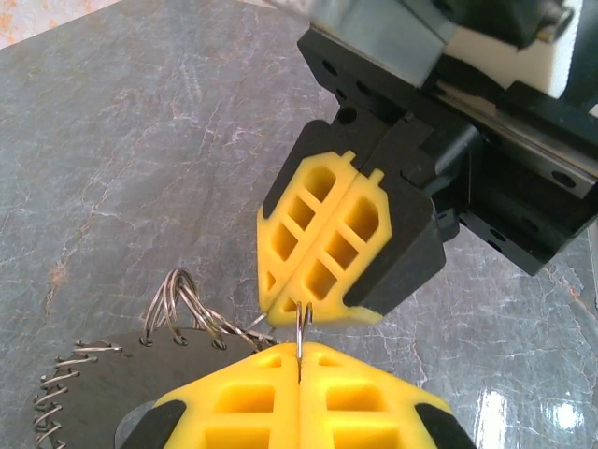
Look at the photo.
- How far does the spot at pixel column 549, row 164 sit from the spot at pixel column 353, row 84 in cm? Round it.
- Approximately 6 centimetres.
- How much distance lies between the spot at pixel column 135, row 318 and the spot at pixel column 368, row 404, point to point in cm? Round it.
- Approximately 21 centimetres.
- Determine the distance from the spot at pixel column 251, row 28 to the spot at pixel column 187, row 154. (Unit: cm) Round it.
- Approximately 32 centimetres.
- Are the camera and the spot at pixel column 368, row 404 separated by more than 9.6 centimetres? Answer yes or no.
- No.
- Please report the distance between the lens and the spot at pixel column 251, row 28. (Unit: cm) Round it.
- Approximately 57 centimetres.
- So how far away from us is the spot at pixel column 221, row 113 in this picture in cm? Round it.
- Approximately 40 centimetres.
